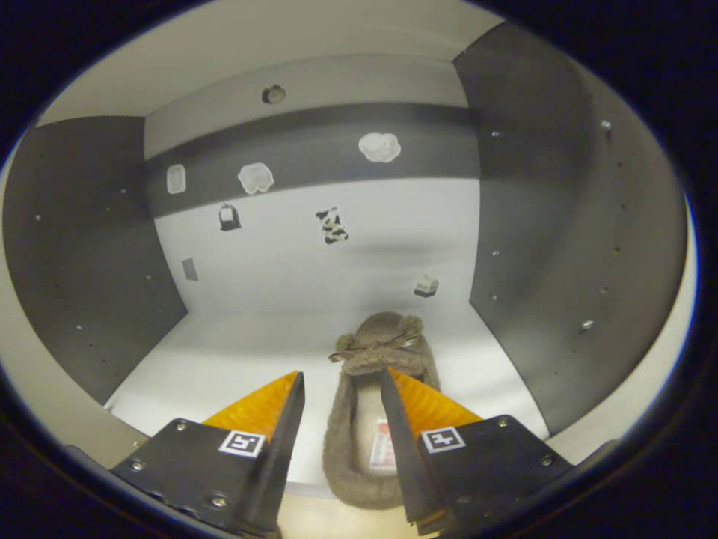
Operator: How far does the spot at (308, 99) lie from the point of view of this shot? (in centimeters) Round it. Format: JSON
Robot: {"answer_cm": 21}
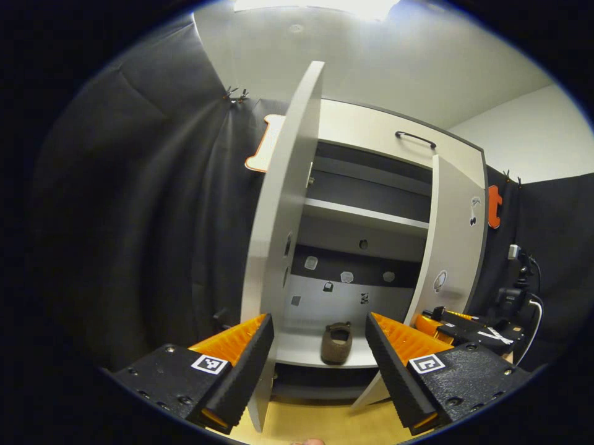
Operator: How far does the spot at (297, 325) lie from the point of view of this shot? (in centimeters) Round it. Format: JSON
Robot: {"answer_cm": 62}
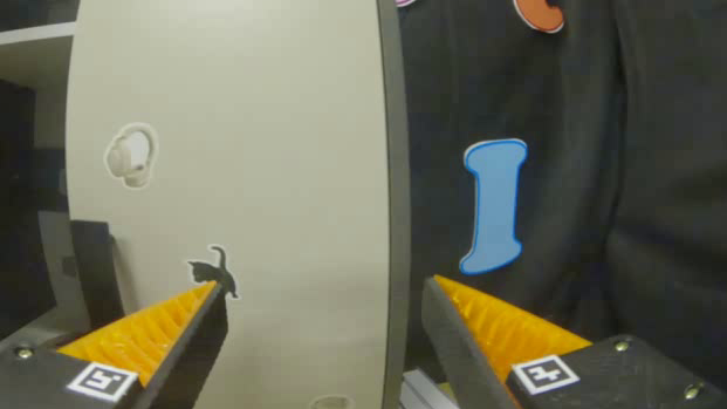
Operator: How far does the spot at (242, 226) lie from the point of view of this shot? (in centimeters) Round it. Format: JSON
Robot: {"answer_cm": 25}
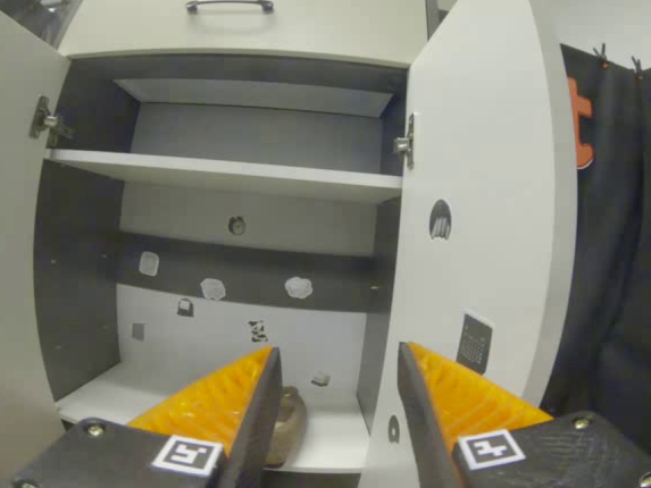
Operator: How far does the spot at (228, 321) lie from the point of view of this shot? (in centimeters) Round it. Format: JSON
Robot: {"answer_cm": 65}
